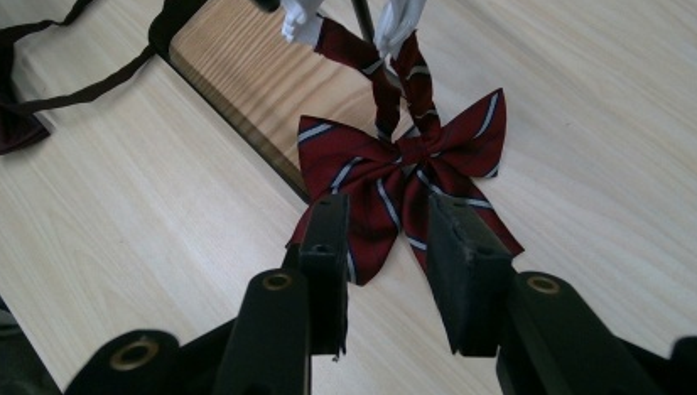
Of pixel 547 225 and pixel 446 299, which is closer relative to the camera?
pixel 446 299

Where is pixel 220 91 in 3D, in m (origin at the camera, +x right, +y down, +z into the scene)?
(-0.097, -0.080, 0.278)

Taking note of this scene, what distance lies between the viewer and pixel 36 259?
290mm

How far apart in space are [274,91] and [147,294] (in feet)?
0.58

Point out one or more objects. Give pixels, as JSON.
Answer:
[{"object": "red striped bow tie", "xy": [400, 174]}]

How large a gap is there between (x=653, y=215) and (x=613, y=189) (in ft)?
0.09

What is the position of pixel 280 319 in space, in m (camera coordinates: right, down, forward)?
(-0.011, 0.020, 0.060)

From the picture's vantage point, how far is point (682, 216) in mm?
225

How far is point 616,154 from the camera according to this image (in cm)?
23.6

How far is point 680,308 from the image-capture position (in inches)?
8.60

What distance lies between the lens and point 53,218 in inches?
11.55

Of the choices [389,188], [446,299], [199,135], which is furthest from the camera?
[199,135]

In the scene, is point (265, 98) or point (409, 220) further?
point (265, 98)

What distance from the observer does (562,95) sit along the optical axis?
0.25 meters

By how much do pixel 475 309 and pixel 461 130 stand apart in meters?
0.16

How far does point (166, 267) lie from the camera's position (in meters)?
0.27

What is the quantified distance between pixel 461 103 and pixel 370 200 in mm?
99

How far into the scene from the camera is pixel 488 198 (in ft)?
0.80
